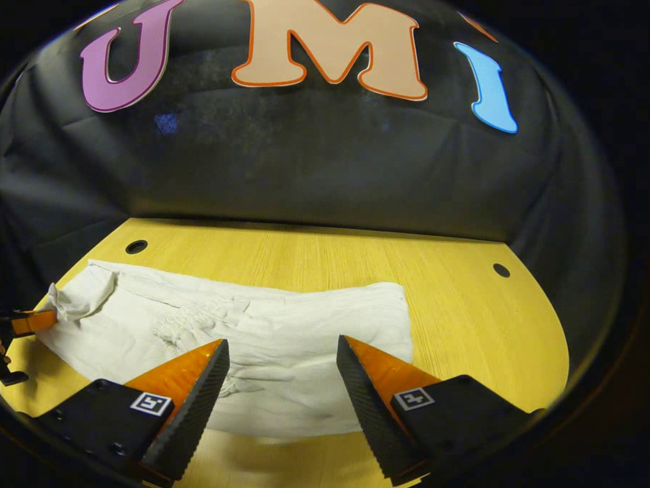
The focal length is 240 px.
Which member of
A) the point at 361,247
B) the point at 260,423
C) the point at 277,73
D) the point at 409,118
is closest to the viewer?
the point at 260,423

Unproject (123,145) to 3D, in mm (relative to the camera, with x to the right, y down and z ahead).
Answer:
(-413, -249, 310)

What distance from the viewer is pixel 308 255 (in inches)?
17.59

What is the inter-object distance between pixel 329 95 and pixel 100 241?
27.42 inches

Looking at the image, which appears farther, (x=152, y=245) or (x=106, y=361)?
(x=152, y=245)

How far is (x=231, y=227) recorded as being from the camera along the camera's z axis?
0.504m

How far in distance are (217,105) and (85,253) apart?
0.576 m

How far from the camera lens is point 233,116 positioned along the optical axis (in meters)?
0.337

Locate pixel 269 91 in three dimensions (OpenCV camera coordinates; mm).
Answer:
(-78, -302, 312)

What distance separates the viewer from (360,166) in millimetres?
423

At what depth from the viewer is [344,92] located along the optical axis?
32.5cm

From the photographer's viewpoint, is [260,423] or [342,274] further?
[342,274]

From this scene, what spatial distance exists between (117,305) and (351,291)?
0.381m

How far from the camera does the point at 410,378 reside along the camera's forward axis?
0.093 m

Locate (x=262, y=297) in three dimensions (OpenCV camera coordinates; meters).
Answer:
(-0.082, 0.081, 0.292)

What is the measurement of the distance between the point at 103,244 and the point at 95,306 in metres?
0.246

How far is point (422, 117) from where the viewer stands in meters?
0.357

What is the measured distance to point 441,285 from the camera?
40.4 cm

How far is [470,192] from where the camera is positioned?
456 mm

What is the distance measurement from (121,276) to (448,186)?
70.3 cm

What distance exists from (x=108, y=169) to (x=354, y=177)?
0.565 meters

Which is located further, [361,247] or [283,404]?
[361,247]

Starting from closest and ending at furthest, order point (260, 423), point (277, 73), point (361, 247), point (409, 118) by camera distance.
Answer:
point (260, 423) → point (277, 73) → point (409, 118) → point (361, 247)
